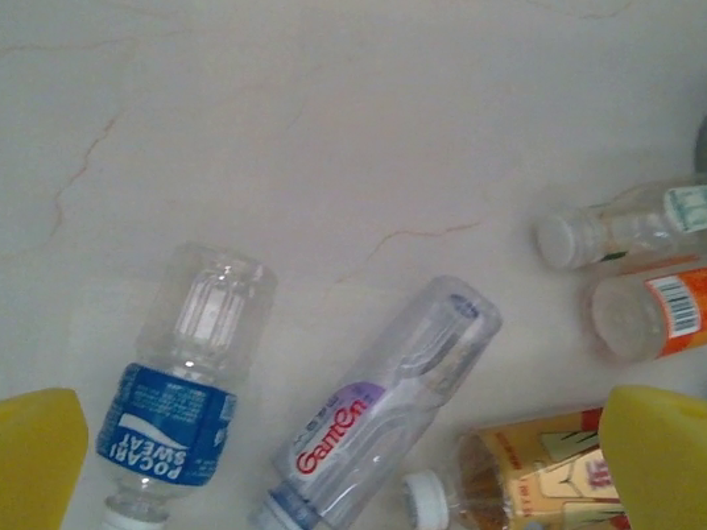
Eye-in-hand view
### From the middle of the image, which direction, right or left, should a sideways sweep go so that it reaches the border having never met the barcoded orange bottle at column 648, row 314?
Left.

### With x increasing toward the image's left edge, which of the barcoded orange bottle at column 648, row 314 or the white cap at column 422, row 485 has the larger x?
The white cap.

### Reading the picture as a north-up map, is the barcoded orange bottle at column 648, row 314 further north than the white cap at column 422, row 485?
Yes.

